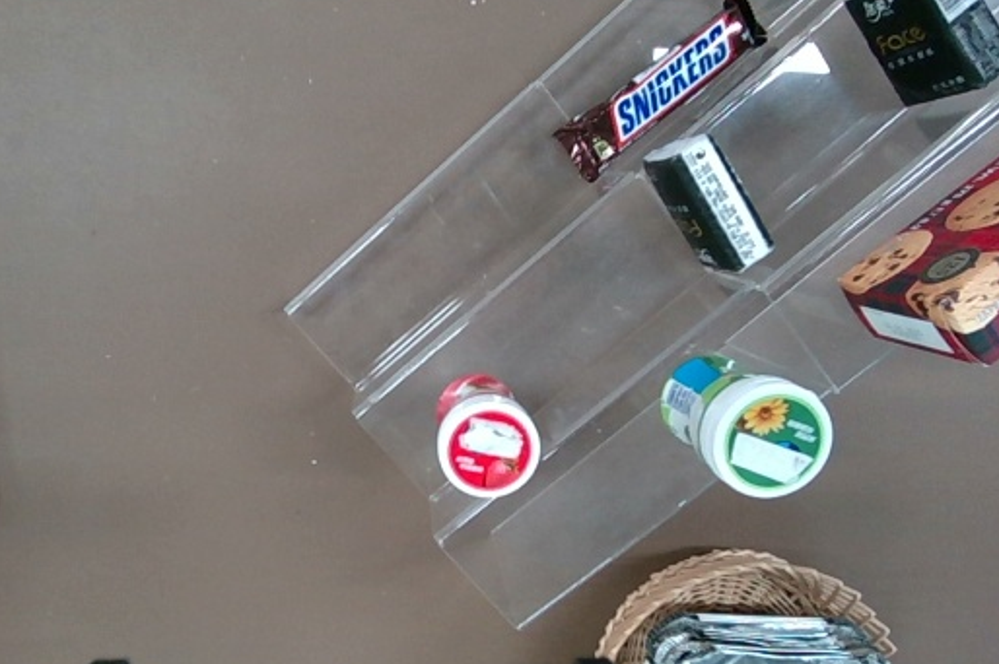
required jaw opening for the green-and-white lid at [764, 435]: 5cm
